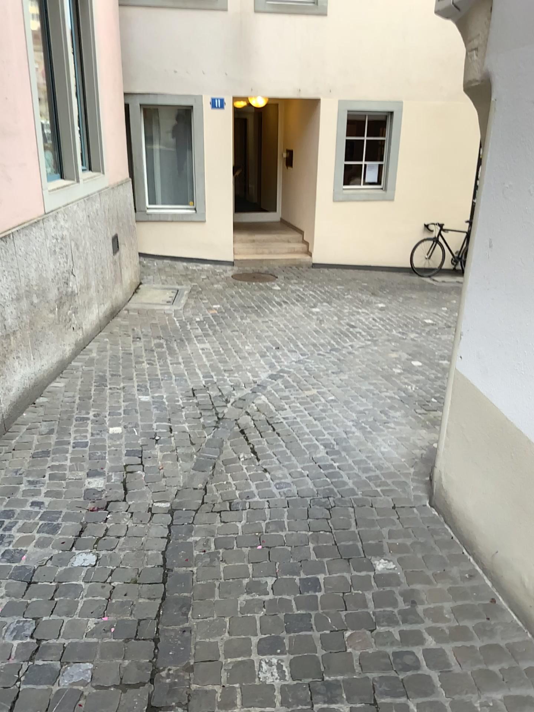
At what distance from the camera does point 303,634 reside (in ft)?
6.93

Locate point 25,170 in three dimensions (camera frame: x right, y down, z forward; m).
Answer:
(-1.57, -1.16, 3.88)

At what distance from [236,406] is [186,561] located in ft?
6.00

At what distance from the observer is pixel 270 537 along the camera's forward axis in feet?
8.85

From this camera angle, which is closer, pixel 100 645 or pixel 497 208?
pixel 100 645

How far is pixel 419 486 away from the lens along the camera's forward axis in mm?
3156

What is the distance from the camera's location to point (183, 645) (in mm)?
2072

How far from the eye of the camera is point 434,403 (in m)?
4.47

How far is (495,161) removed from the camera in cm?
235

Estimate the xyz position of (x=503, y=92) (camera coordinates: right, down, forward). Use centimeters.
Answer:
(91, -99, 229)

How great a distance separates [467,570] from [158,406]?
245cm

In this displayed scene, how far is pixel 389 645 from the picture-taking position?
6.74 ft

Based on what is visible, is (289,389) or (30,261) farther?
(289,389)

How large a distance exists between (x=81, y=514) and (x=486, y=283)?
211cm

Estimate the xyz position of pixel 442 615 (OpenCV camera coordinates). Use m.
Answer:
(0.65, 0.98, 2.19)

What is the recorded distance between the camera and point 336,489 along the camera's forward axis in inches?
122

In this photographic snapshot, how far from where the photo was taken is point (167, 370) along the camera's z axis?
194 inches

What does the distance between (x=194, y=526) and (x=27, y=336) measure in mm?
1939

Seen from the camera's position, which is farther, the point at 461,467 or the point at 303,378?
the point at 303,378

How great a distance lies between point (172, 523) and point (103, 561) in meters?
0.40

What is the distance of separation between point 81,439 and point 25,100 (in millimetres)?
2206

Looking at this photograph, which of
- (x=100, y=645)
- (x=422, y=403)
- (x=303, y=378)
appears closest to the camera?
(x=100, y=645)

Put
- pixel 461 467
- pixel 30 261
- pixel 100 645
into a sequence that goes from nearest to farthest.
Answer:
pixel 100 645, pixel 461 467, pixel 30 261
